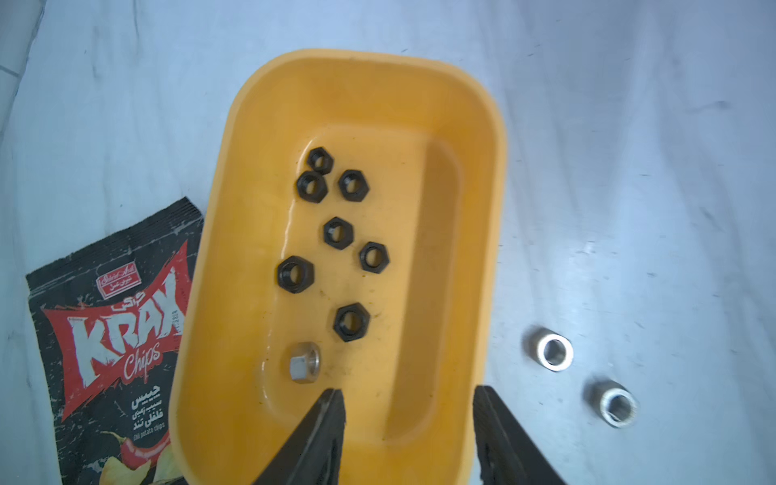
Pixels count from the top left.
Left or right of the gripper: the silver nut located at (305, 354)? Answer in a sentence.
To reach the silver nut located at (305, 354), the hand has to go left.
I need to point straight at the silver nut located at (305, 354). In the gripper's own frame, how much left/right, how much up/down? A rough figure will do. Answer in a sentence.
The alignment correction needed for the silver nut located at (305, 354) in the gripper's frame is 6 cm to the left and 6 cm down.
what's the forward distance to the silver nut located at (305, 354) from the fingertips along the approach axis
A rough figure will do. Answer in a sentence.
Moving straight along its axis, the tool tip reaches the level of the silver nut located at (305, 354) after 7 cm.
